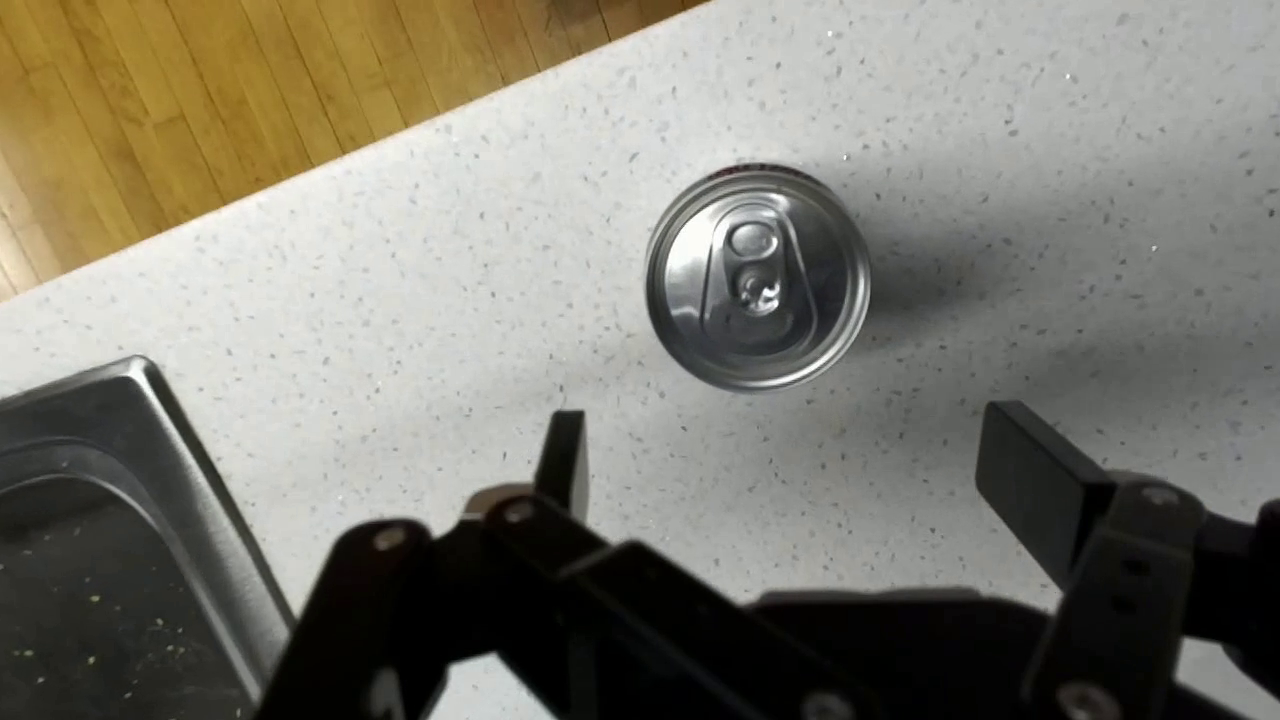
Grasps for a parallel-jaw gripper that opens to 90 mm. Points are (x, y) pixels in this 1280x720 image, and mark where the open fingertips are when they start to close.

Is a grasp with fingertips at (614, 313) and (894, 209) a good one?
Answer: Yes

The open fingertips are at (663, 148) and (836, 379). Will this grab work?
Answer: Yes

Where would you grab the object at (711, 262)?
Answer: [[617, 302], [894, 231]]

